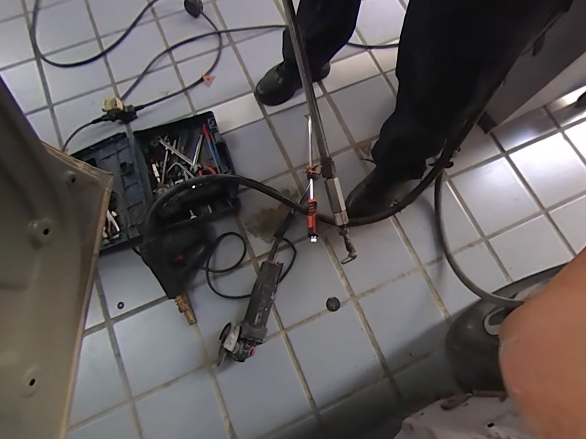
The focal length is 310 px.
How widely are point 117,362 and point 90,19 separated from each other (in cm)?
123.7

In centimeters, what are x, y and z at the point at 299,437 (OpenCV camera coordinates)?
(1.6, 54.4, 76.3)

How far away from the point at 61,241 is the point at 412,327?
2.661 ft

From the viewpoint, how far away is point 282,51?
0.957 meters

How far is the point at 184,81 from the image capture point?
106.7 centimetres

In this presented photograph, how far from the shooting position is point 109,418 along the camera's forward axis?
0.784m

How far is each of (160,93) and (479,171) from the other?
1.087 metres

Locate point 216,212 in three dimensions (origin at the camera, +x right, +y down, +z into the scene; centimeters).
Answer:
(-22.3, -2.0, 89.0)

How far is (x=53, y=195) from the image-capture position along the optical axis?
414 mm

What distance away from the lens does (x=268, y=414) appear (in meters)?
0.774

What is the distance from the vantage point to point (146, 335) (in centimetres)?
84.2

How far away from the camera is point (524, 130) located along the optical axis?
103.1cm

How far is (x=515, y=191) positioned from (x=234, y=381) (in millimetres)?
996

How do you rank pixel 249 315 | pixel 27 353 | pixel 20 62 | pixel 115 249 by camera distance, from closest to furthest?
pixel 27 353 → pixel 249 315 → pixel 115 249 → pixel 20 62

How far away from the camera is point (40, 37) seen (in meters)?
1.081

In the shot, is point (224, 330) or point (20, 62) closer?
point (224, 330)

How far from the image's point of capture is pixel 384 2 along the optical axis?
1183 mm

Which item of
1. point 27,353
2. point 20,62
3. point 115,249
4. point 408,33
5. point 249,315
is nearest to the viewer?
point 27,353

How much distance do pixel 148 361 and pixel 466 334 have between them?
30.77 inches

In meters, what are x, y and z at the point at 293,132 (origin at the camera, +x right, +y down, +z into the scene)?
(0.003, -0.288, 1.008)

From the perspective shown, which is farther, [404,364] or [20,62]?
[20,62]

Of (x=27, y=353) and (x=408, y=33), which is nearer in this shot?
(x=27, y=353)

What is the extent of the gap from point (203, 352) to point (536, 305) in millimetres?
778
